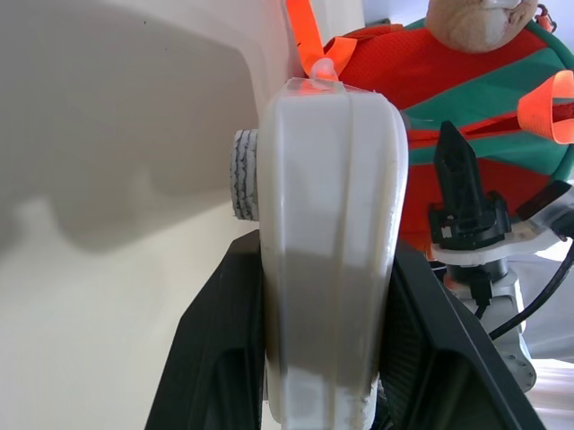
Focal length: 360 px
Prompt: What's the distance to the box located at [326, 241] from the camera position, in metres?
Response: Roughly 0.063 m.

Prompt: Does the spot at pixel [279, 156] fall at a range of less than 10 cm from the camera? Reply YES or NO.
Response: YES.

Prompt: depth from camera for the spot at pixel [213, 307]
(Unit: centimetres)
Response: Roughly 6.1 cm.

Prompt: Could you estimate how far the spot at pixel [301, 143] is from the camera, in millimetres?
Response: Roughly 62 mm.

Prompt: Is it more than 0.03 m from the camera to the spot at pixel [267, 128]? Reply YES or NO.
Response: YES.

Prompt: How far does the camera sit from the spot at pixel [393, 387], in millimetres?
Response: Roughly 67 mm.

